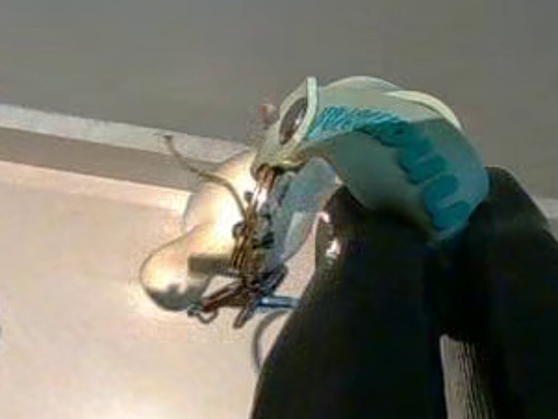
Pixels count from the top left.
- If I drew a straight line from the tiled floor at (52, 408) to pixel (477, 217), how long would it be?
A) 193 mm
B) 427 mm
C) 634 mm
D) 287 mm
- C)
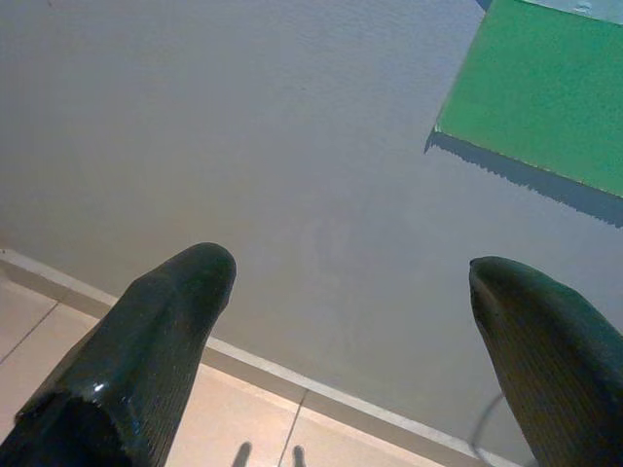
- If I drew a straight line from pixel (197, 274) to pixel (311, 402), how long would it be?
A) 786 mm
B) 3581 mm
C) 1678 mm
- A)
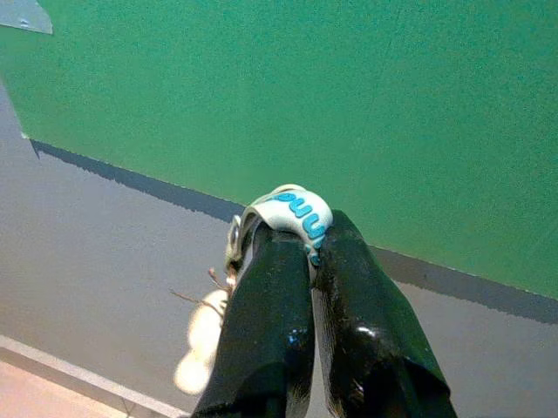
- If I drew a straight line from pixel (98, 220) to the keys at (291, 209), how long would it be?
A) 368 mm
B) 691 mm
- A)
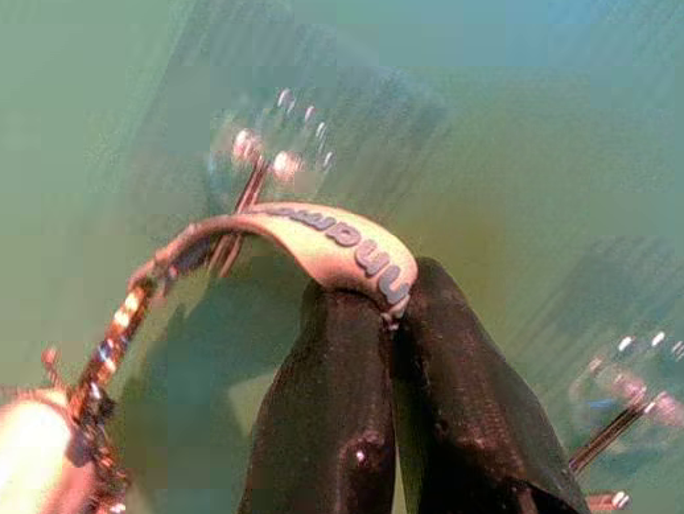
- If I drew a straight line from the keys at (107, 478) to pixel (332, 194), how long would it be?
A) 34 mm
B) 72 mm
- B)
